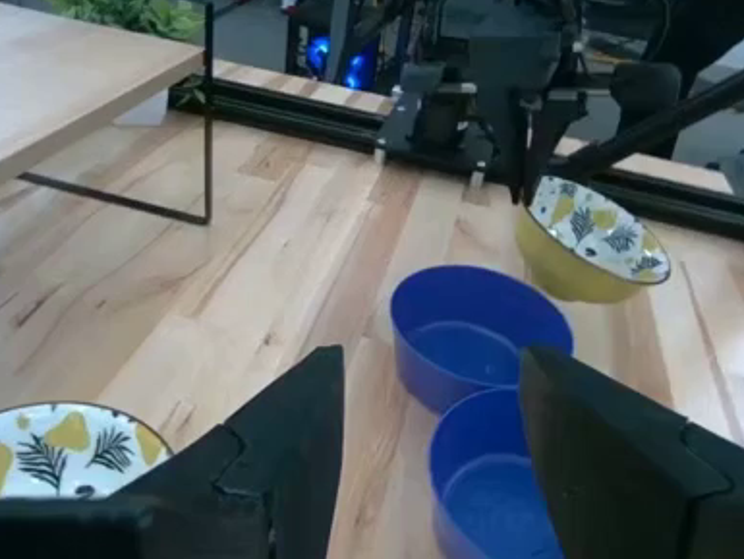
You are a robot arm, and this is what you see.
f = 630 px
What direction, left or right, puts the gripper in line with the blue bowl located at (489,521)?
Right.
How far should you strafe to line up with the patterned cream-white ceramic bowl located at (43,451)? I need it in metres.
Left 0.168 metres.
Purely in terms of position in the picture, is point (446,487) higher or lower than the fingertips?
Lower.
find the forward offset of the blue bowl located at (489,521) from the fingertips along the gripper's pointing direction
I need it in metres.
0.174 metres.
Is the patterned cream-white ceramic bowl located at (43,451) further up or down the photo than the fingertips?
Down.
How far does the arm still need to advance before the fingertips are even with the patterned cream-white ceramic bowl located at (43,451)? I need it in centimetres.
14.6 centimetres.
